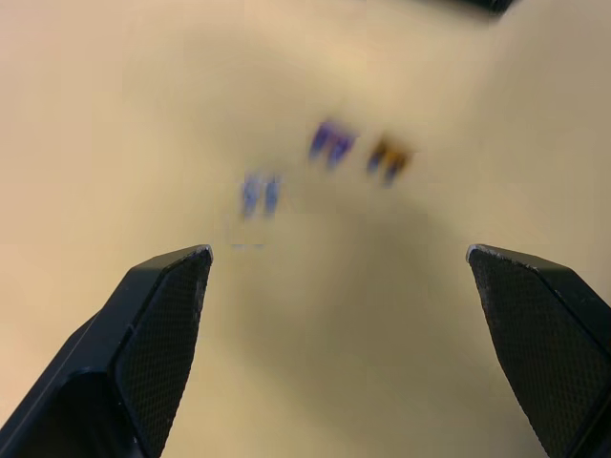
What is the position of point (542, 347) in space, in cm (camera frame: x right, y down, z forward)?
(4.6, 2.3, 7.1)

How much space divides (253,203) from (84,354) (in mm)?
131

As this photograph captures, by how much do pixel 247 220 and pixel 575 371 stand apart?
0.465 ft

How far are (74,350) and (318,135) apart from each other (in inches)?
6.28

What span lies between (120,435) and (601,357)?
7.8 cm

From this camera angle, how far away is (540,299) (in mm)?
72

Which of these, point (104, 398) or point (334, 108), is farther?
point (334, 108)

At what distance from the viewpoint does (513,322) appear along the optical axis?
8.2 cm

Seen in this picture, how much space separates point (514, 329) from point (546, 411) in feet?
0.056

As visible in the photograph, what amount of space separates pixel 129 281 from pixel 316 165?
133 millimetres

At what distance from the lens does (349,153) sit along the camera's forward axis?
0.633 feet

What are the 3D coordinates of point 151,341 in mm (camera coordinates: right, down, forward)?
(-27, 20, 65)

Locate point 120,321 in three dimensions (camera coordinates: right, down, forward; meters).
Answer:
(-0.031, 0.016, 0.062)

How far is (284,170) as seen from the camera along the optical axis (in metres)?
0.191

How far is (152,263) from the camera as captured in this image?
0.079 meters

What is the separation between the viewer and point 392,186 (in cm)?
18.6

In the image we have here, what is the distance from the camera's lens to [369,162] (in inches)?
7.52

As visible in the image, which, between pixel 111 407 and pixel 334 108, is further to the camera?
pixel 334 108

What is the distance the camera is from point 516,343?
80 millimetres

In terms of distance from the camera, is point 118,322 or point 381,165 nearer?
point 118,322

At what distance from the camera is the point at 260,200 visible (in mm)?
185
